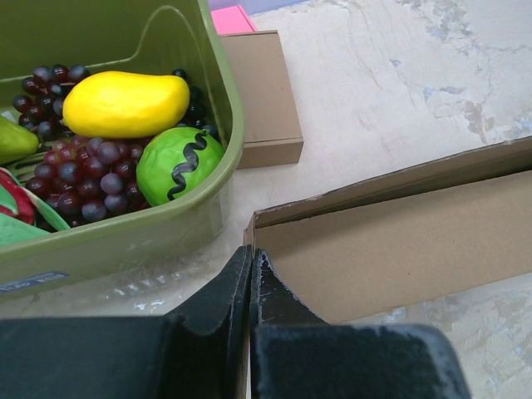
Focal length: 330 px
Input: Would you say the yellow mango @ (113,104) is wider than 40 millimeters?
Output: yes
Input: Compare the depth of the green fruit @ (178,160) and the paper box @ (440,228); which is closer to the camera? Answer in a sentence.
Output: Of the green fruit @ (178,160) and the paper box @ (440,228), the lower depth value goes to the paper box.
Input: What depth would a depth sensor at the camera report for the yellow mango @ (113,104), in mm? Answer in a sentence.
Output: The distance from the camera to the yellow mango @ (113,104) is 298 millimeters.
